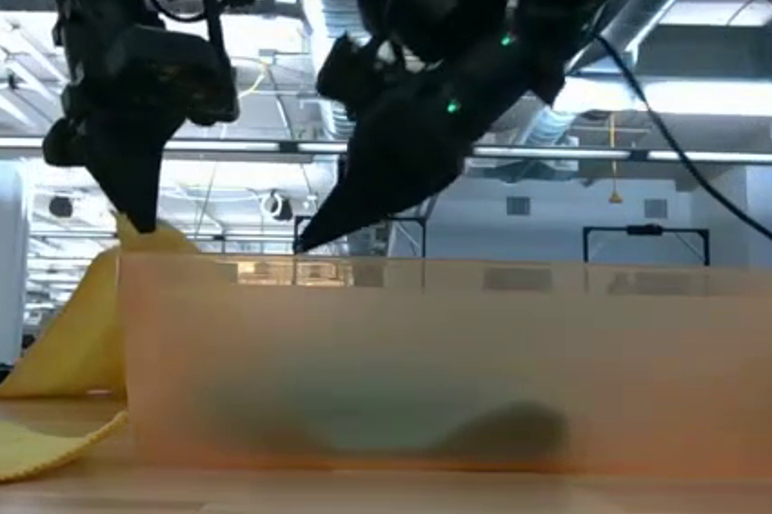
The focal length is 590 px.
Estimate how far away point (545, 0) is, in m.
0.399
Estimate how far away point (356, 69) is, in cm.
37.2
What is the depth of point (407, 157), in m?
0.330
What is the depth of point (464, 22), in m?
0.421
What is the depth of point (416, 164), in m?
0.331
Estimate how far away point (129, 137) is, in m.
0.385
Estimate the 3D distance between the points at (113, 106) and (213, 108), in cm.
9.5
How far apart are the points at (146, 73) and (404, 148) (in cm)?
16.1
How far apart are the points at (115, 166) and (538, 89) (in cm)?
29.6
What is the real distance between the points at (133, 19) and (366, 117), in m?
0.133
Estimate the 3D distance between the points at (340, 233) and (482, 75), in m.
0.143
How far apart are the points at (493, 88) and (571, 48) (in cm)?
8.4
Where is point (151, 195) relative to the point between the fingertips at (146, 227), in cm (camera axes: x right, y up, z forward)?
0.5, 2.1, -0.5
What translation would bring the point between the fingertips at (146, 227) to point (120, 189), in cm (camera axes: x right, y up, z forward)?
-1.1, 2.3, -1.4
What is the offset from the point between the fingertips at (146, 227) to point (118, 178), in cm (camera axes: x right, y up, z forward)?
-1.0, 2.9, -1.9
